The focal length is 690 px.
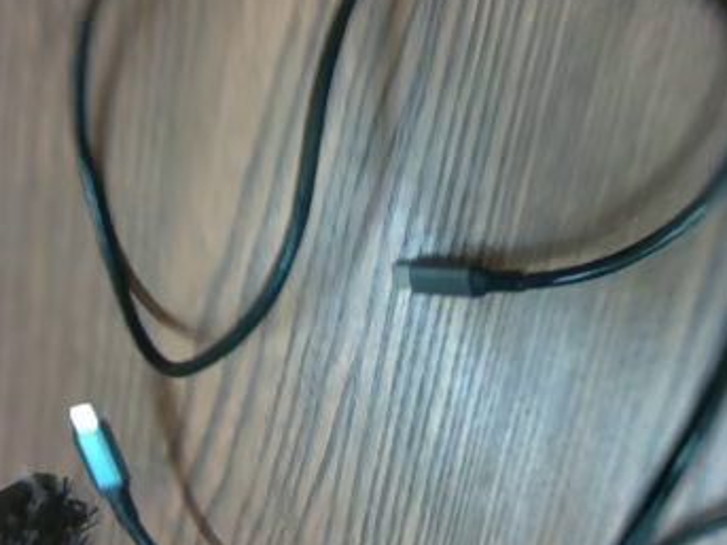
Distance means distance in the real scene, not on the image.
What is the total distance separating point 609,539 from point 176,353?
15.8cm

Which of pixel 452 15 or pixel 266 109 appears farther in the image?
pixel 266 109

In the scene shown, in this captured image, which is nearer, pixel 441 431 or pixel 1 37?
pixel 441 431

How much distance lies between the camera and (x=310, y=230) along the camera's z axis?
8.85 inches

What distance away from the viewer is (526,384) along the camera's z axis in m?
0.211

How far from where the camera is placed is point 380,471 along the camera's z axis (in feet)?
0.763

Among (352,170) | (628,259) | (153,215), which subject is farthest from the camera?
(153,215)

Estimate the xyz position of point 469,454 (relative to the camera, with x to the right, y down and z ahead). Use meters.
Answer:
(0.035, 0.059, 0.221)

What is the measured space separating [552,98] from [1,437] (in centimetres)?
24.4

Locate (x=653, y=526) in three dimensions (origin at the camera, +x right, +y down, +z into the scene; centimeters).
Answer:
(9.0, 7.9, 20.6)

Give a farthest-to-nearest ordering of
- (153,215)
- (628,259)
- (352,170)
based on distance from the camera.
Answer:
(153,215) → (352,170) → (628,259)

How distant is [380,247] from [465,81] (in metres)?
0.057

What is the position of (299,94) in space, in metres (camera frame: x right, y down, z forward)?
(-0.019, -0.056, 0.218)

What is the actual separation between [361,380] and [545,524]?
0.248 ft

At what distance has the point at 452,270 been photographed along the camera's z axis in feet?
0.687

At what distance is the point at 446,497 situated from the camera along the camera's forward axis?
0.227 m

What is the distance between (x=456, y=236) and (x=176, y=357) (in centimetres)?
11.0

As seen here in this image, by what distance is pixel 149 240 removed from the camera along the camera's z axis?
24.5cm

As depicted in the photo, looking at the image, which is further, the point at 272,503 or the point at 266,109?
the point at 272,503

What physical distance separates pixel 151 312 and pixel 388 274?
0.089 metres

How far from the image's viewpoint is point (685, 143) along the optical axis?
0.184m

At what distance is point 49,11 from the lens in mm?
241

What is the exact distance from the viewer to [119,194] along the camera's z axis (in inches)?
9.66
